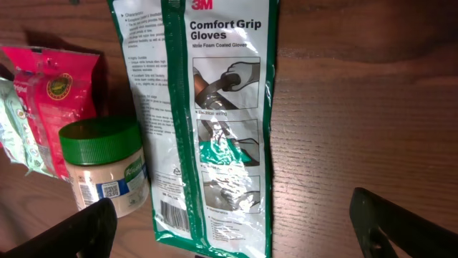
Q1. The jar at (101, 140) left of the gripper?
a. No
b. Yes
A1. b

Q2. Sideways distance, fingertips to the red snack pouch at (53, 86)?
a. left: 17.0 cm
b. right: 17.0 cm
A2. a

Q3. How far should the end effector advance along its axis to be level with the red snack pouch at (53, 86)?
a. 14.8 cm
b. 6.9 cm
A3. a

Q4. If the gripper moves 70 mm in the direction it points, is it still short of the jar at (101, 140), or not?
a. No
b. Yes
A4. b

